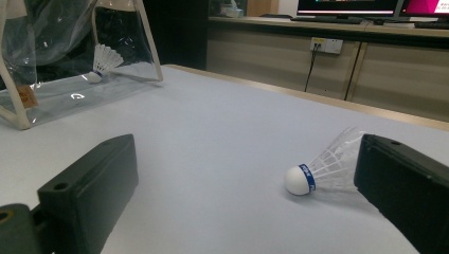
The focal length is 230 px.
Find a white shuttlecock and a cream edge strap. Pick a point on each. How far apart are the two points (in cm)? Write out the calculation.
White shuttlecock: at (108, 59), depth ≈ 41.6 cm
Cream edge strap: at (17, 119), depth ≈ 31.3 cm
Gap in the image plane ≈ 13.3 cm
Depth gap = 41.6 − 31.3 = 10.3 cm
Total distance = √(gap in the image plane² + depth gap²) = √(13.3² + 10.3²) = 16.8 cm
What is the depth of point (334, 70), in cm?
130.7
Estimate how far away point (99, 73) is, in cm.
41.4
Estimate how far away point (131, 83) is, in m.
0.46
